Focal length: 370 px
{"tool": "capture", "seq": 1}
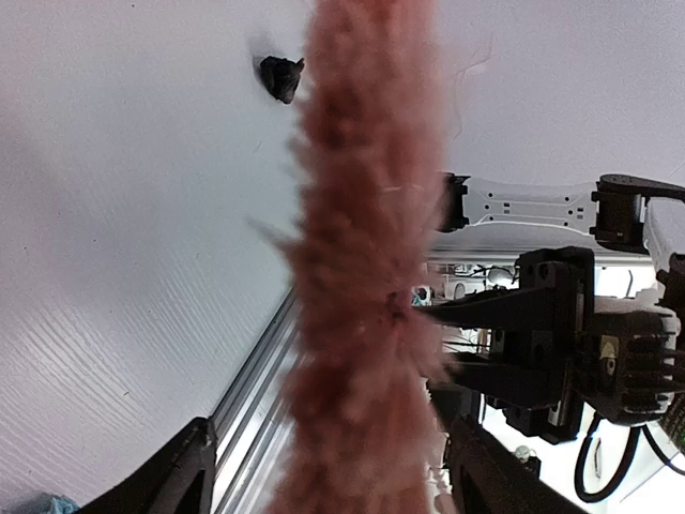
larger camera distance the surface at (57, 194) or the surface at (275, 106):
the surface at (275, 106)
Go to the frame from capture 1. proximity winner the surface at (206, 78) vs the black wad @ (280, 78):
the surface at (206, 78)
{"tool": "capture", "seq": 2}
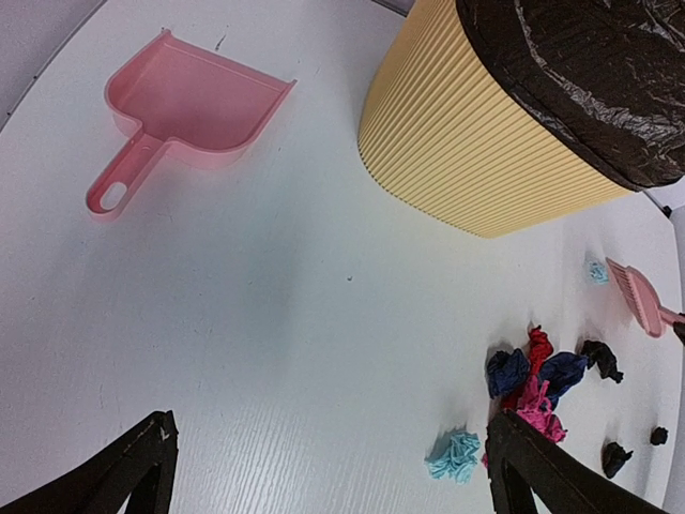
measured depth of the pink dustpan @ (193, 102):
0.284 meters
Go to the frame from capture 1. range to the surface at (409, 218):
0.117 meters
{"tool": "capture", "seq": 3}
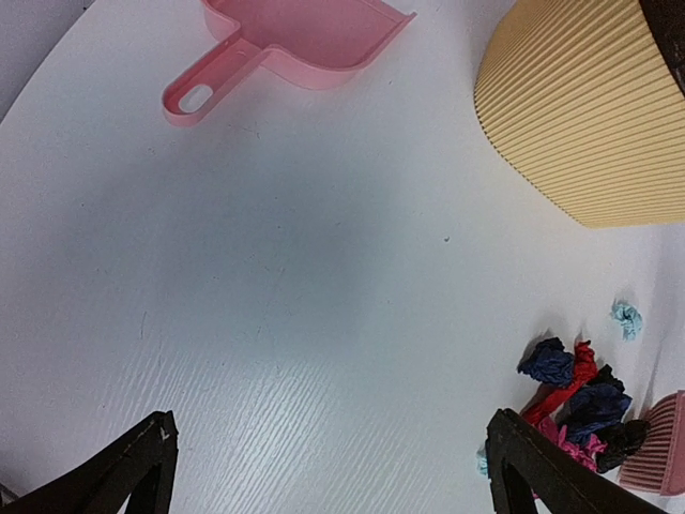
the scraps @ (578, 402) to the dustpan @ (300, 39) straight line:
0.380 meters
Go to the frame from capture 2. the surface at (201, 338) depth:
0.241 meters
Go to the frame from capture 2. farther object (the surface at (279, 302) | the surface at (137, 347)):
the surface at (279, 302)
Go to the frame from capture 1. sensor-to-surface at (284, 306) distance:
0.363 meters
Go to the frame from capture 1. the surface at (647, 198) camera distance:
0.332 meters
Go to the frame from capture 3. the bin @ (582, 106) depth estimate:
0.169 meters
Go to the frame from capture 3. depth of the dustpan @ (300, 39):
0.238 meters
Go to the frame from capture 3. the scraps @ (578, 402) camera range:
0.254 meters
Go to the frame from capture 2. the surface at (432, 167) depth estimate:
0.266 meters
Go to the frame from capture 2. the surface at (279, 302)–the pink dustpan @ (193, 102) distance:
0.187 meters
